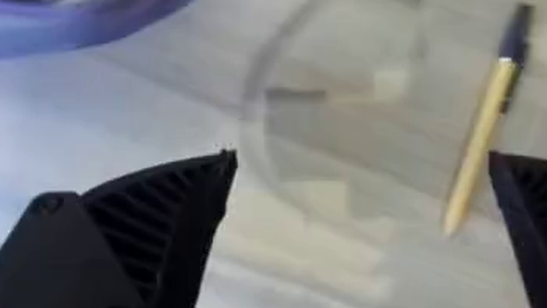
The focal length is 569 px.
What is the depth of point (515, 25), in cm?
33.1
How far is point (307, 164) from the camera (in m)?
0.352
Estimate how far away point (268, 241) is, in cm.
36.2
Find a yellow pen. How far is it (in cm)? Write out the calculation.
Position in the image: (485, 122)
Opposite edges: (450, 234), (528, 5)
Apparent span = √((528 − 450)² + (234 − 5)²) = 242 px
Real span ≈ 14.8 cm
Depth = focal length × real span ÷ apparent span = 569 × 14.8 ÷ 242 = 34.8 cm
